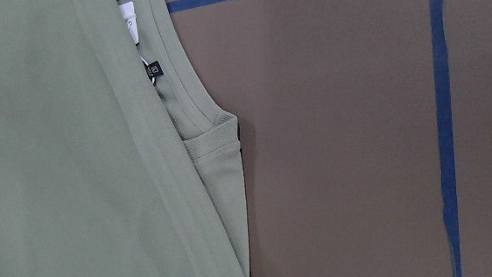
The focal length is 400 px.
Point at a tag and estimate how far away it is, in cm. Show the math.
Pixel: (129, 13)
Edge pixels: (125, 2), (138, 39)
Span in the image = sqrt((138 - 125)**2 + (39 - 2)**2) = 39 px
Actual span ~ 3.6 cm
Depth = focal length * actual span / span in the image = 400 * 3.6 / 39 = 36.9 cm
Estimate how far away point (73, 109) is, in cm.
39.1
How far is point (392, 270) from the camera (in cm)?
29.8
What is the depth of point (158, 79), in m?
0.359
